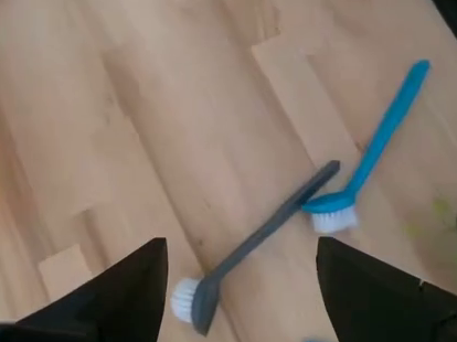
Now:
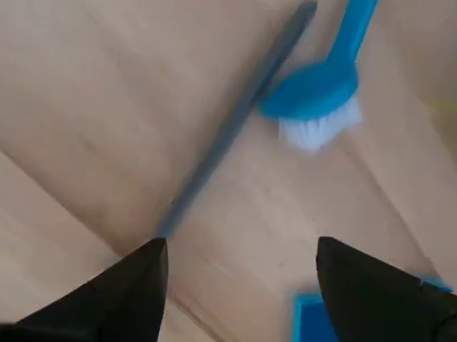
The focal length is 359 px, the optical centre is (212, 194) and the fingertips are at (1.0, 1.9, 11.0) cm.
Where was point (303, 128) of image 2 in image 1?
[322, 217]
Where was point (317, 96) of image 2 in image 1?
[332, 202]
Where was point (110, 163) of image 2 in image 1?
[215, 216]
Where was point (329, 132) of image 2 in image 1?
[338, 224]
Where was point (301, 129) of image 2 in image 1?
[321, 217]
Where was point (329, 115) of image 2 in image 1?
[337, 213]
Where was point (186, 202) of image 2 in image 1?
[248, 247]
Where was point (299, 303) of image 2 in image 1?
out of view
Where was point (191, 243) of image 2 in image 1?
[246, 279]
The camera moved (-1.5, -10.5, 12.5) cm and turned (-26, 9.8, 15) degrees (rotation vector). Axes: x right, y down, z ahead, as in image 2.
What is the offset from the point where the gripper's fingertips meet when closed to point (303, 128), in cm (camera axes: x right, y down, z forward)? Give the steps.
Match in image 1: (322, 217)
Lens distortion: small
With the camera's turn undone = (322, 217) rotated by (26, -9.8, -15) degrees = (244, 26)
Disparity in y = 26 - 128 = -102 px
Pixels from centre = 26 - 194 = -168 px
Depth = (focal length × move down - pixels from centre × move ahead) / disparity = (359 × (-10.5) - (-168) × 12.5) / (-102) = (-3769.5 - (-2100)) / (-102) = -1669.5 / (-102) = 16.4 cm
Right of the camera = (x - centre x) × depth / focal length = (303 - 212) × 16.4 / 359 = 4.2 cm
Down from the camera = (y - centre y) × depth / focal length = (128 - 194) × 16.4 / 359 = -3.0 cm
Offset = (right, down, depth) - fingertips = (4.2, -3.0, 16.4) - (1.0, 1.9, 11.0) = (3.2, -4.9, 5.4) cm
Between the fingers? no
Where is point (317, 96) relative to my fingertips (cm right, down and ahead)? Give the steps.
Match in image 1: (332, 202)
Lens distortion: small
With the camera's turn undone = (332, 202) rotated by (26, -9.8, -15) degrees = (252, 7)
Disparity in y = 7 - 96 = -89 px
Pixels from centre = 7 - 194 = -187 px
Depth = (focal length × move down - pixels from centre × move ahead) / disparity = (359 × (-10.5) - (-187) × 12.5) / (-89) = (-3769.5 - (-2337.5)) / (-89) = -1432 / (-89) = 16.1 cm
Right of the camera = (x - centre x) × depth / focal length = (317 - 212) × 16.1 / 359 = 4.7 cm
Down from the camera = (y - centre y) × depth / focal length = (96 - 194) × 16.1 / 359 = -4.4 cm
Offset = (right, down, depth) - fingertips = (4.7, -4.4, 16.1) - (1.0, 1.9, 11.0) = (3.7, -6.3, 5.1) cm
Between the fingers? no
